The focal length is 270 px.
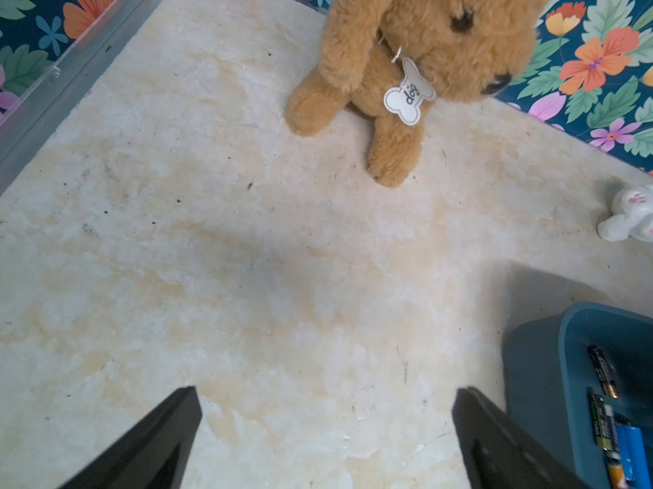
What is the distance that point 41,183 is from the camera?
0.225 metres

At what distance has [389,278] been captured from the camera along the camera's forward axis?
0.859ft

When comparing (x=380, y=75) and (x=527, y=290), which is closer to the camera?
(x=380, y=75)

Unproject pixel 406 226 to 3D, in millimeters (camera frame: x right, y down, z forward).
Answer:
(84, -17, 287)

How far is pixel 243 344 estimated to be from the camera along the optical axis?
0.215 m

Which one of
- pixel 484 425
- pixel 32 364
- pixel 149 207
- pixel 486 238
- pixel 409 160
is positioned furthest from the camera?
pixel 486 238

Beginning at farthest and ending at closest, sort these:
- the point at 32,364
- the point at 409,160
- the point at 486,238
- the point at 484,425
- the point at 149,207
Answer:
the point at 486,238
the point at 409,160
the point at 149,207
the point at 32,364
the point at 484,425

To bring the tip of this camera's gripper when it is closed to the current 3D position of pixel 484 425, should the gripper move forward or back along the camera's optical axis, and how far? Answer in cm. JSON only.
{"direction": "back", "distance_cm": 2.0}

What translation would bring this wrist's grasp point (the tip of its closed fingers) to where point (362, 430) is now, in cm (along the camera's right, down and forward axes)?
(2.6, 8.6, 11.8)

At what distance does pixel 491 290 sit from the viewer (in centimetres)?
28.4

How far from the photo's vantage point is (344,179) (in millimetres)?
290

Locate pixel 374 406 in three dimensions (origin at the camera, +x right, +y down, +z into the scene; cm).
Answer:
(3.9, 12.3, 22.0)

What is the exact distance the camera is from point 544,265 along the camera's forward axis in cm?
31.4

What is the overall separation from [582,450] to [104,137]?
0.511m

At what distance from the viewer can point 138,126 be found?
25.9 centimetres

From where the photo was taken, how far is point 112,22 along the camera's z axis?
31.7 centimetres

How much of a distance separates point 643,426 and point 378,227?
31.5cm

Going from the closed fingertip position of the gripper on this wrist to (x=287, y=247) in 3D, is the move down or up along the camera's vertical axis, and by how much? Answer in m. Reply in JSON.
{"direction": "up", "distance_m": 0.048}

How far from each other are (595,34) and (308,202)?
1.389 feet

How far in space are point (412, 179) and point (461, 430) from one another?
264 millimetres

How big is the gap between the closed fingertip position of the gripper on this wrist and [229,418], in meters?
0.141

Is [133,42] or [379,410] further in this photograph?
[133,42]

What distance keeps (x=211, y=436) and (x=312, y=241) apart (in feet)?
0.516

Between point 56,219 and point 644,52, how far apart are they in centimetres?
66.5

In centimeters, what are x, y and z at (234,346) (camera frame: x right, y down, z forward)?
(-7.0, 7.4, 21.3)

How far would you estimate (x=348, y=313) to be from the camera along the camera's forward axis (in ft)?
0.792

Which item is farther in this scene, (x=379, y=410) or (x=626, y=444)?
(x=626, y=444)
